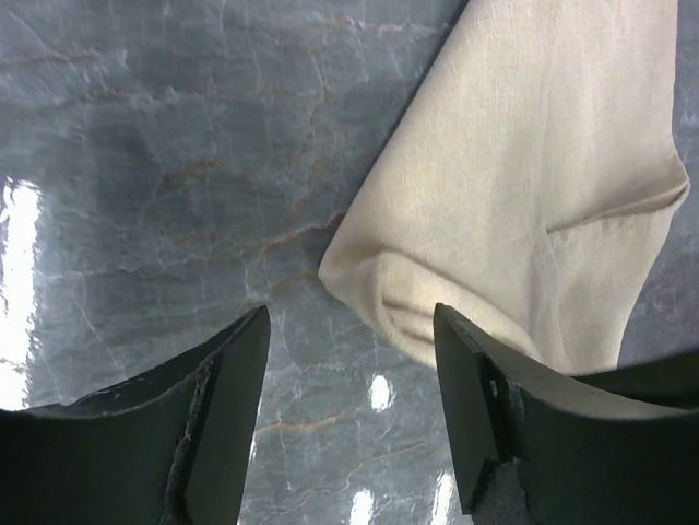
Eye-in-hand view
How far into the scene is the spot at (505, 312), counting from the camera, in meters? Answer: 0.247 meters
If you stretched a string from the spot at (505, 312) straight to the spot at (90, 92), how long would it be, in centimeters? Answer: 22.2 centimeters
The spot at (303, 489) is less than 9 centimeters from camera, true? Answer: No
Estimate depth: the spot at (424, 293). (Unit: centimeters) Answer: 20.7 centimeters
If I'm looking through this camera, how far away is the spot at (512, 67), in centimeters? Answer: 22.3 centimeters
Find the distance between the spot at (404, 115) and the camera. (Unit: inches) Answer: 7.9 inches
